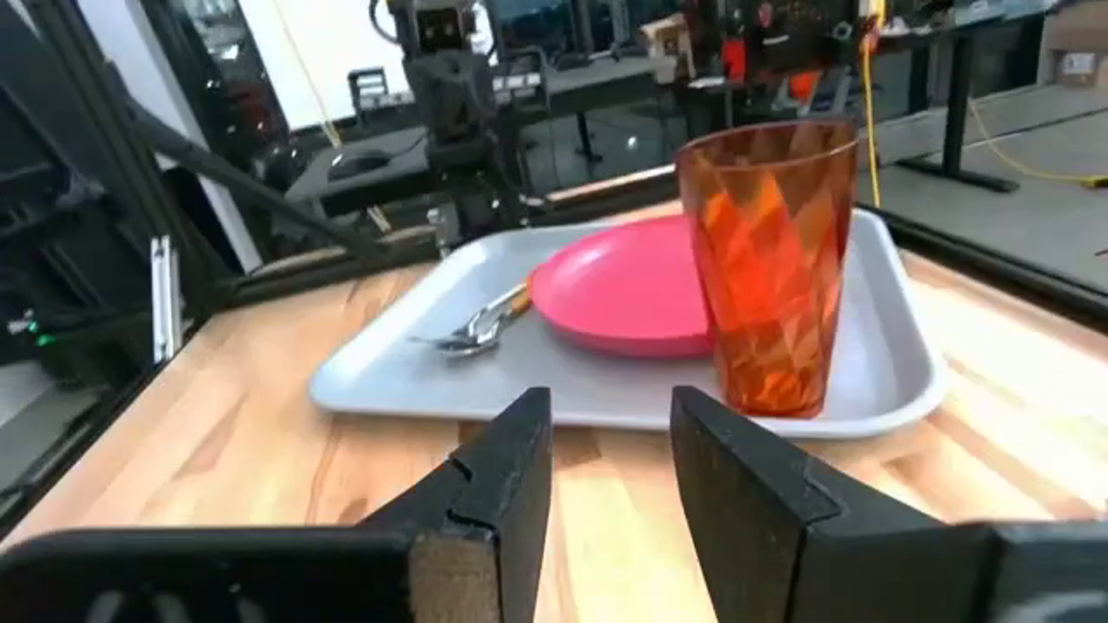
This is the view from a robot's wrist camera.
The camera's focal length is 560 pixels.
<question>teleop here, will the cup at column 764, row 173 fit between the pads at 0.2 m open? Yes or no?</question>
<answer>yes</answer>
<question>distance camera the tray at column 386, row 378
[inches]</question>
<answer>approximately 18.6 in</answer>
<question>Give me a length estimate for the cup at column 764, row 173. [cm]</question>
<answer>approximately 16.5 cm</answer>
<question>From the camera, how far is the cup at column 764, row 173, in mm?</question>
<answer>approximately 257 mm</answer>
